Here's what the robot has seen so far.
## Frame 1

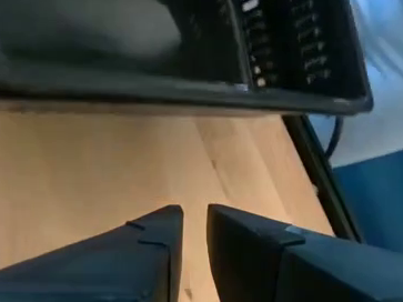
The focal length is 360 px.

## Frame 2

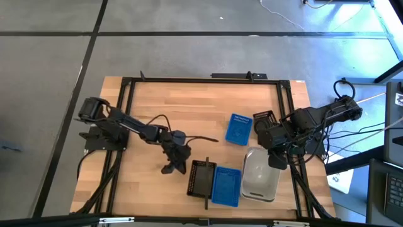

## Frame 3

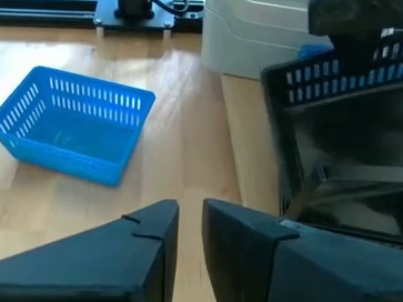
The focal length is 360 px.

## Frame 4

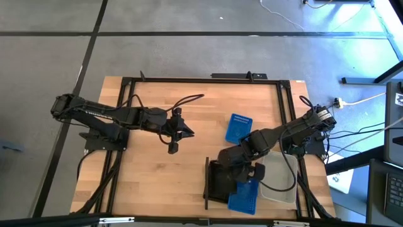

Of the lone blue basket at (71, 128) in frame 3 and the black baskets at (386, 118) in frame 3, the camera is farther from the lone blue basket.
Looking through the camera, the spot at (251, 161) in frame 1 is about 10.4 inches away.
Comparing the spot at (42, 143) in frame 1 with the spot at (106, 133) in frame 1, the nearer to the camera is the spot at (42, 143) in frame 1.
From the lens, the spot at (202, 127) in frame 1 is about 9.6 inches away.
